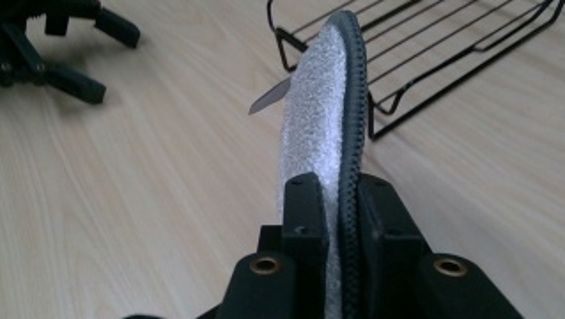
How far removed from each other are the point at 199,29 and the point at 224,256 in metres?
0.258

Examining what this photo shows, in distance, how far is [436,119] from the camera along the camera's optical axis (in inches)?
10.42

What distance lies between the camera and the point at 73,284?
0.236 m

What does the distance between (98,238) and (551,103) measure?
31.7 cm

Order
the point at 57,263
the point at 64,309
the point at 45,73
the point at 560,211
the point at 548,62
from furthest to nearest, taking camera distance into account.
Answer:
the point at 45,73 > the point at 548,62 > the point at 57,263 > the point at 64,309 > the point at 560,211

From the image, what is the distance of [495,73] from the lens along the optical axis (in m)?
0.282

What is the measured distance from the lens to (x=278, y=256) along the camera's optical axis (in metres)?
0.071

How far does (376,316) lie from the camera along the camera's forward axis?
0.244ft

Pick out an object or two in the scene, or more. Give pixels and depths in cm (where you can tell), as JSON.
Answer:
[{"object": "insole", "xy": [321, 114], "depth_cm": 11.8}, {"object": "wire rack", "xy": [454, 23]}]

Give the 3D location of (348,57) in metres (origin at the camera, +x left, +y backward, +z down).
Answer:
(-0.020, -0.116, -0.030)

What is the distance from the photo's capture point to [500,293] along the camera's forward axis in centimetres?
5.9

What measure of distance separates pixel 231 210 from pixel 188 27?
0.773 feet

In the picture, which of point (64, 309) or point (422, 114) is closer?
point (64, 309)

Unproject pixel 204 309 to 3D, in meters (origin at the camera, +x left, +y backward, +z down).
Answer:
(0.043, -0.211, 0.083)

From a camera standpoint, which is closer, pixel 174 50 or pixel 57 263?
pixel 57 263

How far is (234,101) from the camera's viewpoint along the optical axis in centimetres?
31.6

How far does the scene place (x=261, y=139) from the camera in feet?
0.932
